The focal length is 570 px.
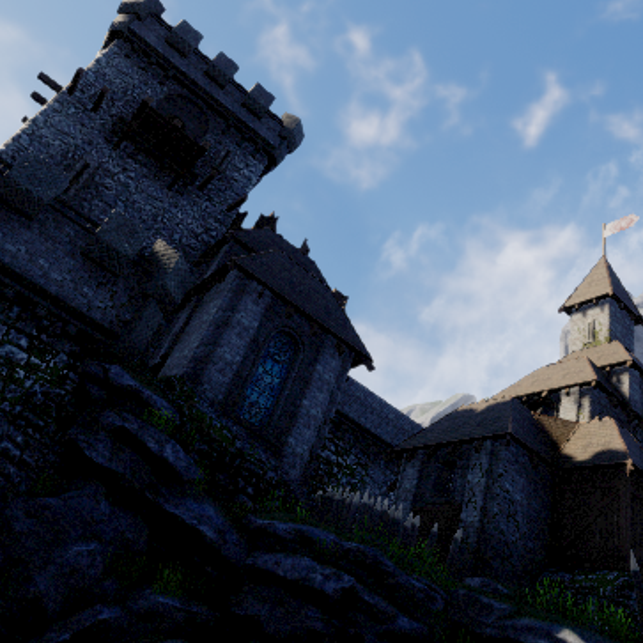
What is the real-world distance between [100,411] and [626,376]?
2681cm

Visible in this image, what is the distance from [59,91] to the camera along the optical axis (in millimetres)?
25286

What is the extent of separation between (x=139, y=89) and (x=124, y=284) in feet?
46.4

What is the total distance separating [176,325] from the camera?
23.5 meters

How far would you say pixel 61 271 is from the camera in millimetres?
17322

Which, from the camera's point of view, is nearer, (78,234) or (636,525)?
(78,234)

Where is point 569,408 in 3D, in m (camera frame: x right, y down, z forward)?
(12.39, 4.12, 28.79)

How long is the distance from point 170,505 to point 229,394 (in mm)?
4559

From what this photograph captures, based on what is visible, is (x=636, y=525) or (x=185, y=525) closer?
(x=185, y=525)

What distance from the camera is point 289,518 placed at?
54.5 feet

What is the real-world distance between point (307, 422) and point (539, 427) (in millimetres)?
11323

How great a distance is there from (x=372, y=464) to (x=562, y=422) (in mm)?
15027

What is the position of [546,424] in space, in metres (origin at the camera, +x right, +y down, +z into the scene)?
(10.21, 4.46, 26.26)

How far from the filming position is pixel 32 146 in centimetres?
2373

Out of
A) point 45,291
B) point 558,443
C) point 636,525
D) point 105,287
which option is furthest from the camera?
point 558,443

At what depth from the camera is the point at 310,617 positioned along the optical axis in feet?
47.3

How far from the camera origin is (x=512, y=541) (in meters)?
21.6

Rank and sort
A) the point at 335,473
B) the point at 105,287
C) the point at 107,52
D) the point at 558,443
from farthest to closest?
the point at 335,473 → the point at 107,52 → the point at 558,443 → the point at 105,287

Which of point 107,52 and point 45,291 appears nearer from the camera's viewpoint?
point 45,291

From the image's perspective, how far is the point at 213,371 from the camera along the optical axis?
64.0 feet

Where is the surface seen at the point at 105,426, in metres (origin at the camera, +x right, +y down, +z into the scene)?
(-5.95, 2.75, 16.25)

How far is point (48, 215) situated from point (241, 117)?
612 inches

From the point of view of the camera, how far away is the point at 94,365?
17.2m
